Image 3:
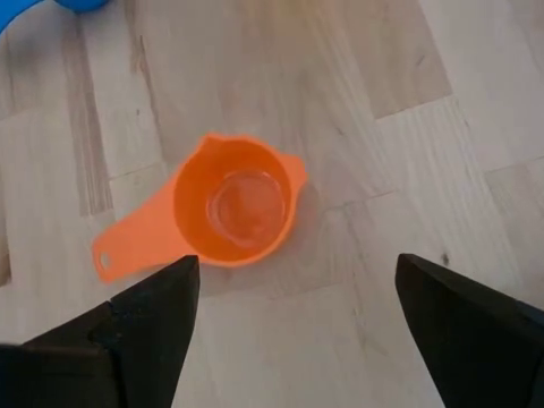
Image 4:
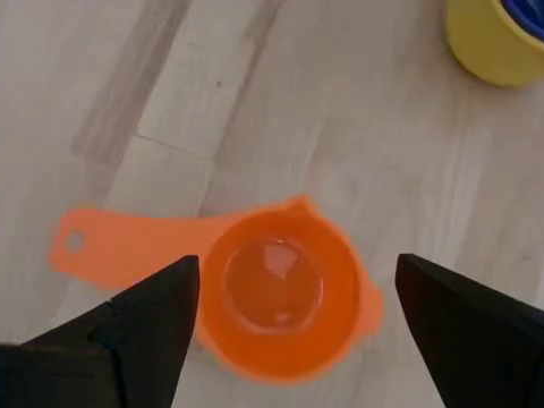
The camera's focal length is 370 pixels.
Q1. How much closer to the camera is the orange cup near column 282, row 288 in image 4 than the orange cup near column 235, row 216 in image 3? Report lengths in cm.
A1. 5.0 centimetres.

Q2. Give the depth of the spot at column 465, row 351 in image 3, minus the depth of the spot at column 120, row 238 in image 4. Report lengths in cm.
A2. -7.4 centimetres.

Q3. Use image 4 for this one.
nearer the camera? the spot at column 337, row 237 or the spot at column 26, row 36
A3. The spot at column 337, row 237.

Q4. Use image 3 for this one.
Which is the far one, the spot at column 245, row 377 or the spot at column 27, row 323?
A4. The spot at column 27, row 323.

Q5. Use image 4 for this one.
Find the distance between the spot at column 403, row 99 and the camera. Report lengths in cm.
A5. 21.1 centimetres.

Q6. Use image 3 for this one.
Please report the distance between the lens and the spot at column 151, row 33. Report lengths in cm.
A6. 27.1 centimetres.

